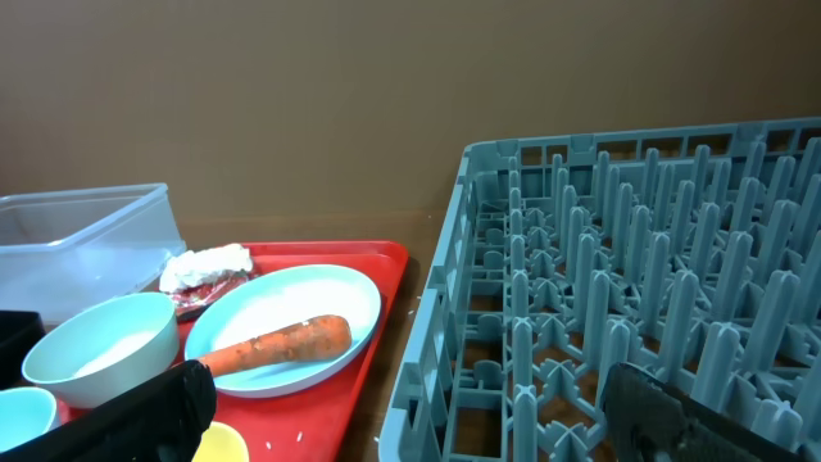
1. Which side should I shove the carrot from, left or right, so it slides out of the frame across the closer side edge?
right
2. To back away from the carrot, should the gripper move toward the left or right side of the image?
right
